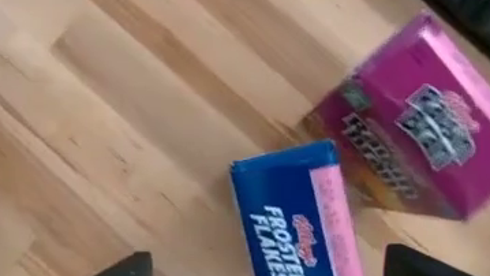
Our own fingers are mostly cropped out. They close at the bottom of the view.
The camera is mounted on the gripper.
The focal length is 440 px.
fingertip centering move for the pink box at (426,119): 6.1 centimeters right, then 2.2 centimeters up.
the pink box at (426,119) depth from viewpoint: 16.2 centimeters.
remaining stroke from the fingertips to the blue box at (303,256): 4.6 centimeters.
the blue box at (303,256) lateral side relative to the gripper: Right.
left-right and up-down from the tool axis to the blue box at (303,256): 1.6 centimeters right, then 2.4 centimeters down.
